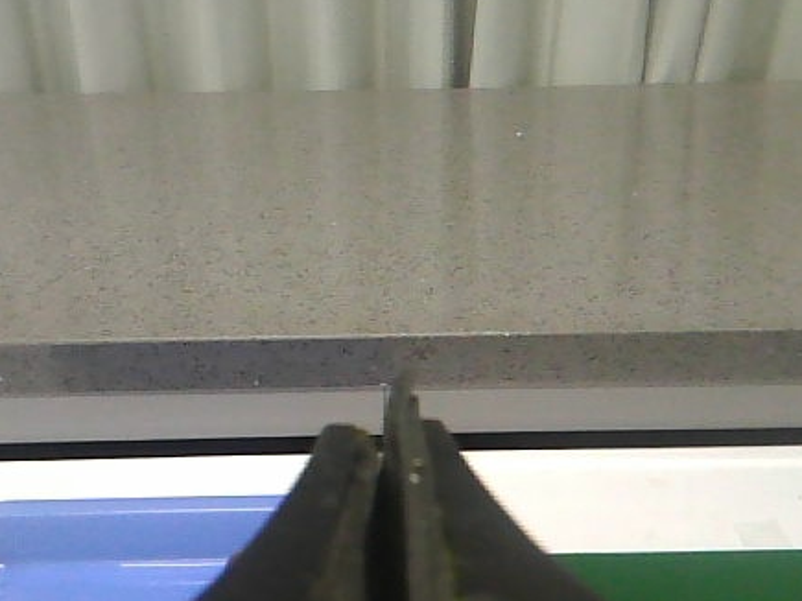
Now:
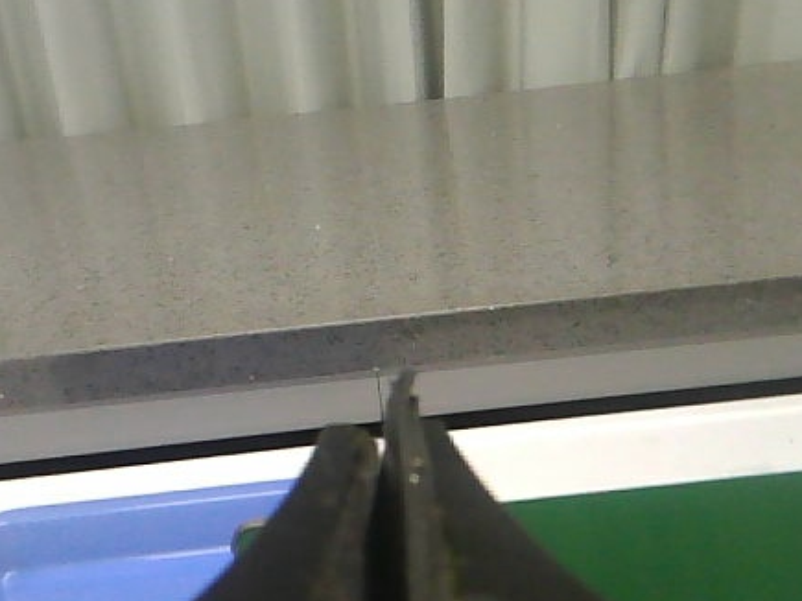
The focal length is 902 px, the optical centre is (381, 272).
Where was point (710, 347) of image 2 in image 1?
[726, 391]
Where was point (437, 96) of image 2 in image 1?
[463, 85]
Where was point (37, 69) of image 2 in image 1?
[57, 21]
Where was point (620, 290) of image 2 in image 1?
[641, 327]
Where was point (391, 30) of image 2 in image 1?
[423, 13]
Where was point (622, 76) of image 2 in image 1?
[654, 81]
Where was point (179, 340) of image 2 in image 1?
[187, 339]
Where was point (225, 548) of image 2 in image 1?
[218, 560]
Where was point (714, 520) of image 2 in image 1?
[723, 594]
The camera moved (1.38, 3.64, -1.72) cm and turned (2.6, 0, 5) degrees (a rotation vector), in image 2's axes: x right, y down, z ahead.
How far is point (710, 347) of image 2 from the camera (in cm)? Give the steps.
Match in image 1: (726, 391)
Lens distortion: small
Corrected for the turn = (726, 391) rotated by (-2.6, 0, -5) degrees = (739, 402)
Disparity in y = 402 - 347 = 55 px
Pixels from centre = 402 - 272 = 130 px
Depth = (focal length * move down - pixels from centre * move ahead) / disparity = (902 * 3.64 - 130 * (-1.72)) / 55 = (3283.28 - (-223.6)) / 55 = 3506.88 / 55 = 63.8 cm
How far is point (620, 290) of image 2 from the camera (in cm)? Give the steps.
Match in image 1: (641, 327)
Lens distortion: small
Corrected for the turn = (641, 327) rotated by (-2.6, 0, -5) degrees = (647, 345)
Disparity in y = 345 - 290 = 55 px
Pixels from centre = 345 - 272 = 73 px
Depth = (focal length * move down - pixels from centre * move ahead) / disparity = (902 * 3.64 - 73 * (-1.72)) / 55 = (3283.28 - (-125.56)) / 55 = 3408.84 / 55 = 62.0 cm
